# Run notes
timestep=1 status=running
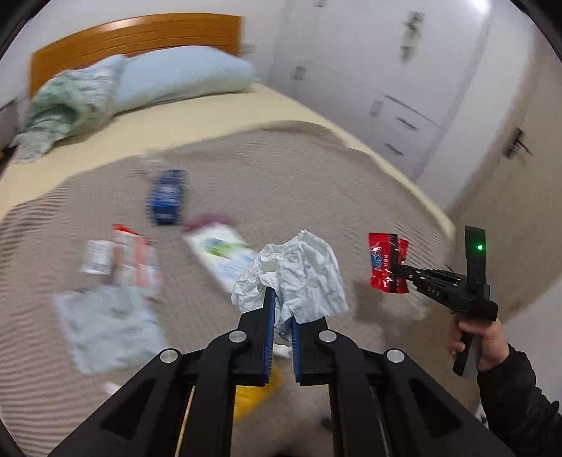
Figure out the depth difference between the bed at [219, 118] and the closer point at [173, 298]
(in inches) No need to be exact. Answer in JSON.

{"result_in": 21}

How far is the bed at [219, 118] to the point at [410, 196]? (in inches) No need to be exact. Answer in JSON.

{"result_in": 33}

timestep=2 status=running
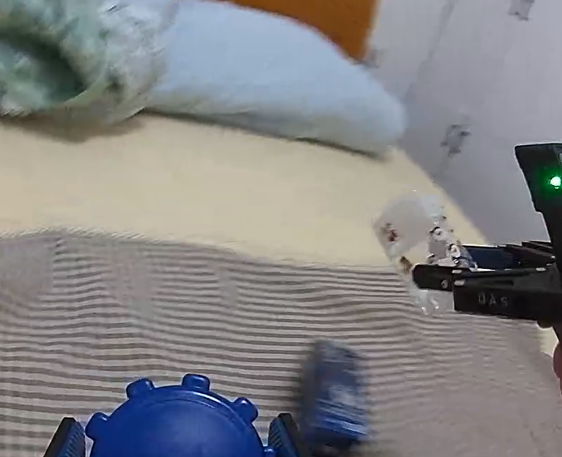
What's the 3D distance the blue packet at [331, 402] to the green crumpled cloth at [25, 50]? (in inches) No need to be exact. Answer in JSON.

{"result_in": 29}

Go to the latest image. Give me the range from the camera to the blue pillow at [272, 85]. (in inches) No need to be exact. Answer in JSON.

{"result_in": 42}

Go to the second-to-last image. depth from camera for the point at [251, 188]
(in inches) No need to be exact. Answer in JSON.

{"result_in": 22}

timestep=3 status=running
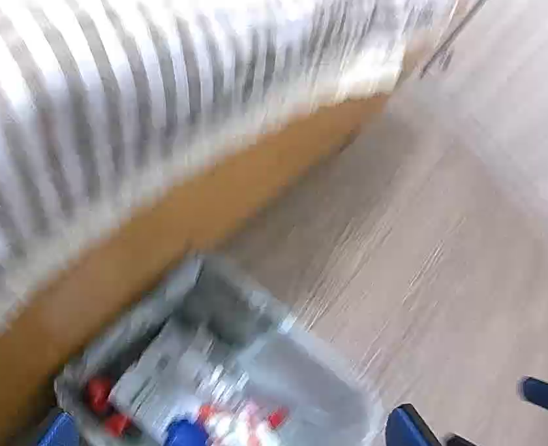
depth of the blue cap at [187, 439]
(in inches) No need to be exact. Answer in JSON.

{"result_in": 17}

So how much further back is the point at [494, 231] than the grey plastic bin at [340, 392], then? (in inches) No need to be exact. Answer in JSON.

{"result_in": 24}

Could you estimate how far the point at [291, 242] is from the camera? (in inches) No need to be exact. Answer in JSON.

{"result_in": 29}

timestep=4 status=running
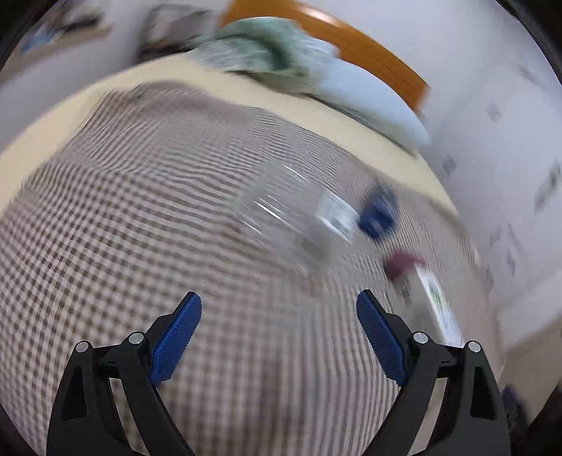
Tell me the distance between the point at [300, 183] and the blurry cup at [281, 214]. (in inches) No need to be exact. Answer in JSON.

{"result_in": 4}

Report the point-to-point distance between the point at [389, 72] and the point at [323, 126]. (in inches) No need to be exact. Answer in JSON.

{"result_in": 50}

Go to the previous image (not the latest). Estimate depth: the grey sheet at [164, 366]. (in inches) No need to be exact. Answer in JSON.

{"result_in": 19}

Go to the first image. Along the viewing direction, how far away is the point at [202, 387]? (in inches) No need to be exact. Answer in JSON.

{"result_in": 2}

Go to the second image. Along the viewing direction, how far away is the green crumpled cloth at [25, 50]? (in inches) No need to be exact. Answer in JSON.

{"result_in": 25}

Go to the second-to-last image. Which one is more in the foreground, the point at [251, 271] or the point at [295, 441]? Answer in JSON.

{"result": "point at [295, 441]"}

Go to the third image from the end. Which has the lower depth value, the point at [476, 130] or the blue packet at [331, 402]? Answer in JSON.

{"result": "blue packet at [331, 402]"}

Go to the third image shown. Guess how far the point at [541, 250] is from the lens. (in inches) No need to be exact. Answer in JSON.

{"result_in": 44}

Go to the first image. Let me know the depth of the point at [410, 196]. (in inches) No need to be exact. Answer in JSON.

{"result_in": 29}

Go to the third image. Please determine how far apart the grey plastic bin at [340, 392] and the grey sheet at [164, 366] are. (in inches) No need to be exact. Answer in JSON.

{"result_in": 9}

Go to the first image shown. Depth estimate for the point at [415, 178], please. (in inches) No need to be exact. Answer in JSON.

{"result_in": 49}

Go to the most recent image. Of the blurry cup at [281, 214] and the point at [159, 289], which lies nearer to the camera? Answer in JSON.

{"result": "point at [159, 289]"}

